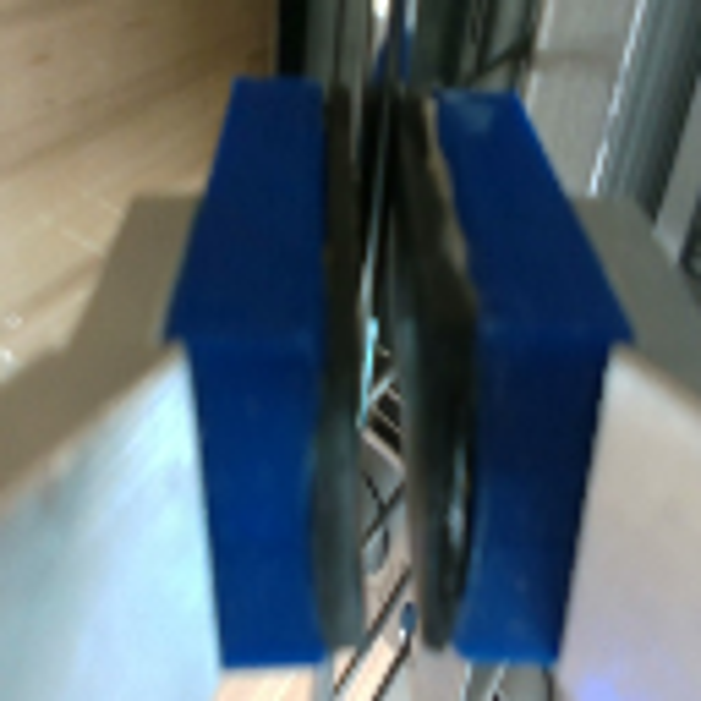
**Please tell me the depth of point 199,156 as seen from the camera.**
About 210 millimeters from the camera.

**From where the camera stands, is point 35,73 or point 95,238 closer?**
Point 35,73 is closer.

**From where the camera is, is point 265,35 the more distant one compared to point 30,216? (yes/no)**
yes

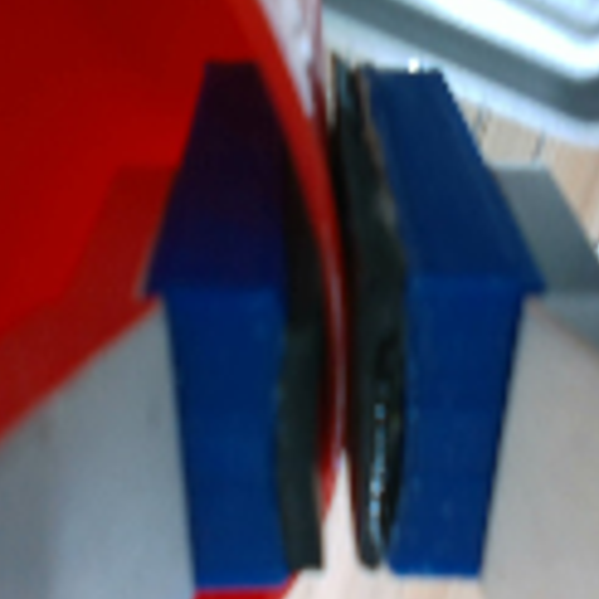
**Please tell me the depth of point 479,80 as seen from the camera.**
About 289 millimeters from the camera.

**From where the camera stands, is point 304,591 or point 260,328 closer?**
Point 260,328 is closer.

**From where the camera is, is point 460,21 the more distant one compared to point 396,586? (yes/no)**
no

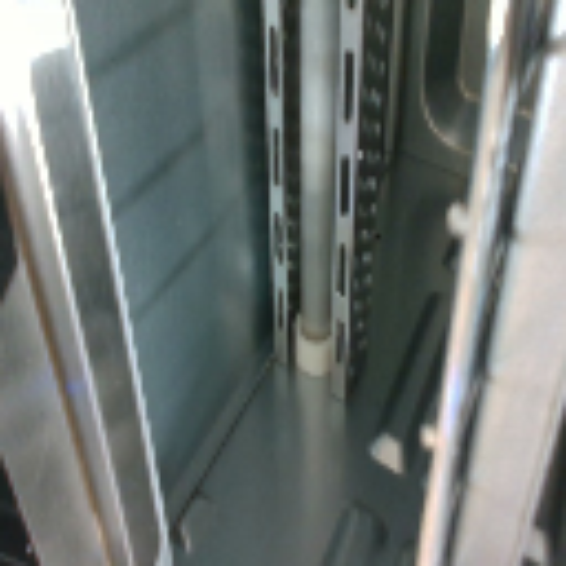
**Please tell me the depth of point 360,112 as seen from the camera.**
About 165 millimeters from the camera.

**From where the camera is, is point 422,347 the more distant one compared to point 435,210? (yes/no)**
no

